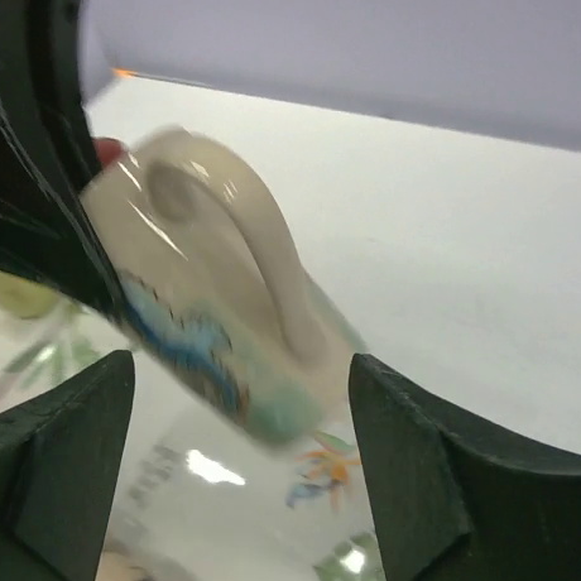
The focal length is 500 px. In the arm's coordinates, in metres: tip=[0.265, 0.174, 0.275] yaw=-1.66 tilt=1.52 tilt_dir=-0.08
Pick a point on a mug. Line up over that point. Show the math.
Mug: pixel (173, 198)
Where the gripper would land: (330, 549)
Offset right in the image ≈ -0.024 m
Offset up in the image ≈ 0.068 m
Image right, in the arm's axes = (cos(yaw), sin(yaw)) = (cos(-1.66), sin(-1.66)) = (-0.089, -0.996)
Image up, in the arm's axes = (-sin(yaw), cos(yaw)) = (0.996, -0.089)
Move = offset right × image right + offset up × image up = -0.024 × (-0.089, -0.996) + 0.068 × (0.996, -0.089) = (0.070, 0.018) m
New position = tip + move = (0.265, 0.174) + (0.070, 0.018) = (0.335, 0.192) m
Length of the move = √(0.070² + 0.018²) = 0.072 m
Lined up before moving (within 0.02 m)? 0.072 ≥ 0.02, so no
